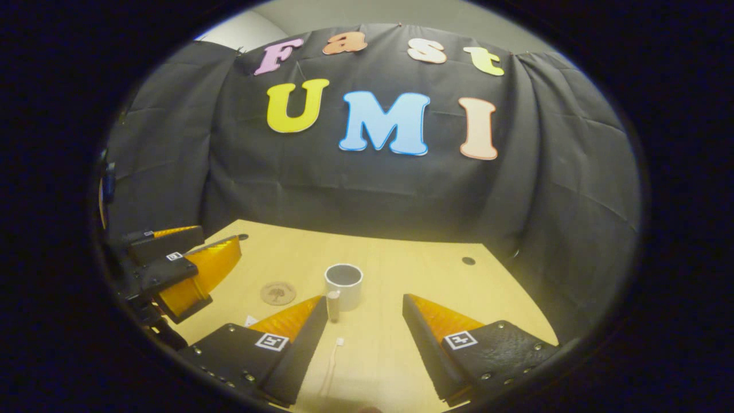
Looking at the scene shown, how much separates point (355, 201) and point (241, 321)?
2.131ft

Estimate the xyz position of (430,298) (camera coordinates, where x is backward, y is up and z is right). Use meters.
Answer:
(-0.386, -0.239, 0.152)

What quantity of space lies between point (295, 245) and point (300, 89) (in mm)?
799

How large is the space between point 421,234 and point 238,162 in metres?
1.01

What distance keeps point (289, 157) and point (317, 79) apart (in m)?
0.46

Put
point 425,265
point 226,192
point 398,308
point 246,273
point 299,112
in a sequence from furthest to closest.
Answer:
point 226,192 → point 299,112 → point 425,265 → point 246,273 → point 398,308

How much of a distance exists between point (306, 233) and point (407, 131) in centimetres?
61.5

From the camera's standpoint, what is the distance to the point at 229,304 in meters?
0.28

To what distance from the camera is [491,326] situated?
0.211ft

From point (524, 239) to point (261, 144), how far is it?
141.5 cm

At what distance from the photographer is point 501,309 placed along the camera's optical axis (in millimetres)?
311

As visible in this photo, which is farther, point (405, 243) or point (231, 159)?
point (231, 159)

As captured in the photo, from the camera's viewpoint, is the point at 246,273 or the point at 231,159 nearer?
the point at 246,273

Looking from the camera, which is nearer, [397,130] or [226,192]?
[397,130]

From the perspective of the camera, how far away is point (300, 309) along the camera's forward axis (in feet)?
0.37

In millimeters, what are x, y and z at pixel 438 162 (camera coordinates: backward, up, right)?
(-688, 231, 285)

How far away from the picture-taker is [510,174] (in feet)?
2.10

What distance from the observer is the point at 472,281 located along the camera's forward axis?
44.2 cm

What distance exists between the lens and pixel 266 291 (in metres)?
0.35

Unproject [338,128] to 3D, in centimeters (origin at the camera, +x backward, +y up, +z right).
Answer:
(-70.0, 40.3, -12.8)

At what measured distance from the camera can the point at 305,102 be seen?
67.3cm

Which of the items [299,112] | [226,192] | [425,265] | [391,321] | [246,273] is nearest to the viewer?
[391,321]

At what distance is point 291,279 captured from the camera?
0.42 meters
